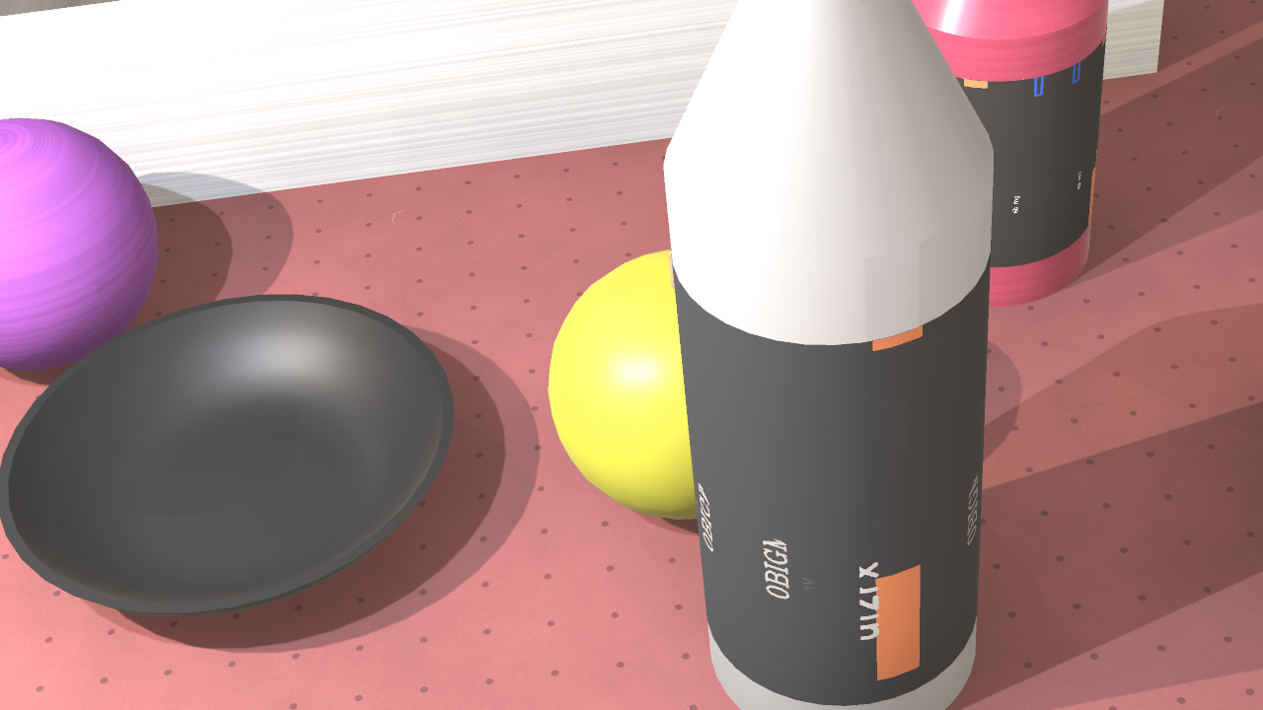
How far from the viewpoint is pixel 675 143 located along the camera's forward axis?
389 millimetres

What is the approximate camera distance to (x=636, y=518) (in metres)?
0.52

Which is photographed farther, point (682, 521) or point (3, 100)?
point (3, 100)

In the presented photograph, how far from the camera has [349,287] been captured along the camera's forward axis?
610 millimetres

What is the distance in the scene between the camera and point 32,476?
1.739 ft

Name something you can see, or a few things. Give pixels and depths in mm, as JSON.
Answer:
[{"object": "bowl", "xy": [226, 455], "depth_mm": 551}]

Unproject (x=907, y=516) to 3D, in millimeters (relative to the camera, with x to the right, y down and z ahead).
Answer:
(58, 34, 415)

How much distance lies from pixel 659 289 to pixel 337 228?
177mm

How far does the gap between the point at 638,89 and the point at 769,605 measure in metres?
0.25

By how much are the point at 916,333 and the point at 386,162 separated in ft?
1.00

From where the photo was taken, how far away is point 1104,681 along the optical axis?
0.47m

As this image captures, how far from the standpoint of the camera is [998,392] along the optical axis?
54.8cm

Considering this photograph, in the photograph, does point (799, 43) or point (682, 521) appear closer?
point (799, 43)

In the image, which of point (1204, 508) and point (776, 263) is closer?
point (776, 263)

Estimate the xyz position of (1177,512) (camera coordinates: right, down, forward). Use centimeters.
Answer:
(14.1, 4.1, 50.8)

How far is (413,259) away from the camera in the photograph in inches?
24.30

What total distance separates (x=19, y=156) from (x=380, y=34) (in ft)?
0.40

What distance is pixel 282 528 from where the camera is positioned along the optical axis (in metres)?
0.53
